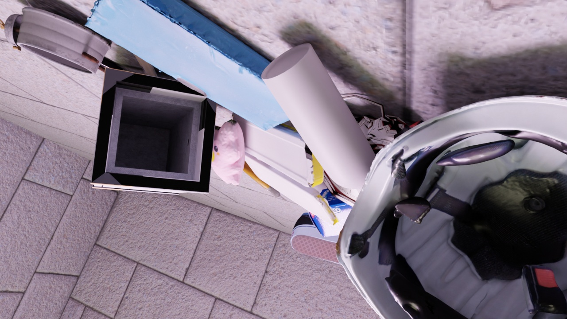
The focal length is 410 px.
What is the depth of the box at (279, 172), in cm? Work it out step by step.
Opposite edges: (233, 113), (335, 223)
Real size ≈ 20.2 cm
Apparent size = √((335 - 233)² + (223 - 113)²) = 150 px
Distance from the camera = focal length · real size / apparent size = 410 · 20.2 / 150 = 55.2 cm
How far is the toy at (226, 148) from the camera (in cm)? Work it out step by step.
Opposite edges: (232, 119), (227, 183)
Real size ≈ 9.3 cm
Apparent size = √((232 - 227)² + (183 - 119)²) = 64 px
Distance from the camera = focal length · real size / apparent size = 410 · 9.3 / 64 = 59.6 cm
